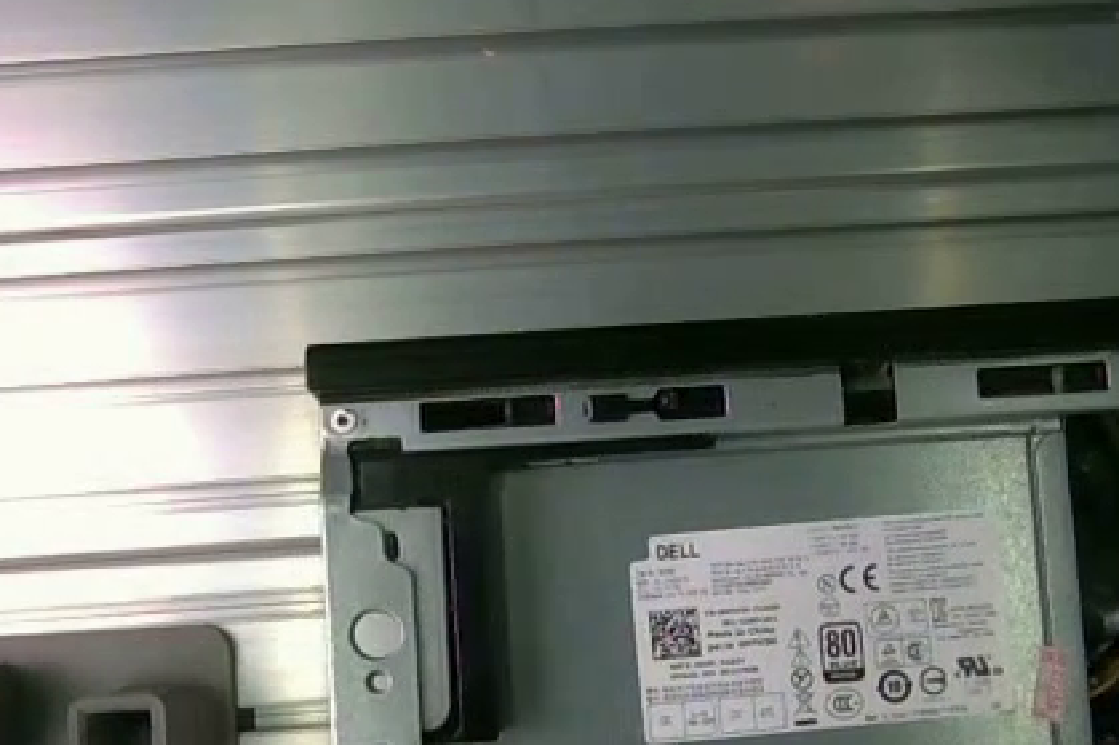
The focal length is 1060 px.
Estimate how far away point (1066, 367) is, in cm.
21.3
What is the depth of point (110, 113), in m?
0.38
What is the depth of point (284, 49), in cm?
38.5
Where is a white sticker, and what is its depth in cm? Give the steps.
Position in the image: (826, 626)
Edge pixels: (636, 642), (1005, 609)
Apparent size = sqrt((1005 - 636)**2 + (642 - 609)**2) = 370 px
Real size ~ 7.7 cm
Depth = focal length * real size / apparent size = 1060 * 7.7 / 370 = 22.1 cm
